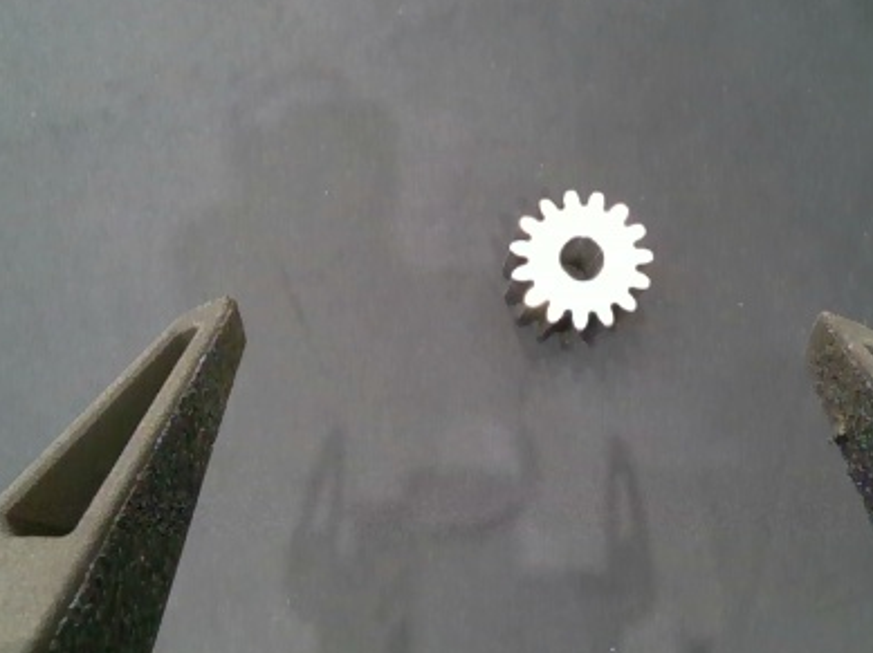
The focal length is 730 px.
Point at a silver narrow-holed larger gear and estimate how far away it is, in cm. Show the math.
Pixel: (577, 254)
Edge pixels: (579, 194), (579, 330)
Size in the image = 330 - 194 = 136 px
Real size ≈ 4.8 cm
Depth = focal length × real size / size in the image = 730 × 4.8 / 136 = 25.8 cm
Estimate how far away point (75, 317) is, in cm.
26.9
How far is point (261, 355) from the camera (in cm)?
27.0
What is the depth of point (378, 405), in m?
0.270
